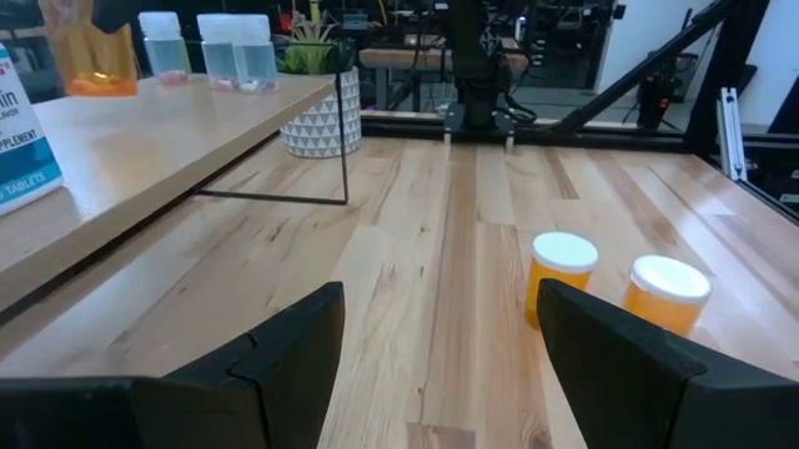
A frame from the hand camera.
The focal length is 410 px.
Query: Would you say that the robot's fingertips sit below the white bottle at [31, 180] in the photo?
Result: Yes.
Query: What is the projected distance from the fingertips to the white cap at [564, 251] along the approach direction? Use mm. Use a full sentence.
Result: Depth-wise, along the approach, the white cap at [564, 251] lies in front of the fingers by 166 millimetres.
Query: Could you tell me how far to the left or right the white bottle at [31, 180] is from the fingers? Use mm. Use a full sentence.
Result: The horizontal offset in the image from the tool tip to the white bottle at [31, 180] is 161 millimetres left.
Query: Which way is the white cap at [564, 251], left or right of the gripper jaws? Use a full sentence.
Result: With the gripper as reference, the white cap at [564, 251] sits to the right.
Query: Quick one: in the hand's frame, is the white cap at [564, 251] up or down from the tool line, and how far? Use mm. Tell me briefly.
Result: You'd move 56 millimetres down.
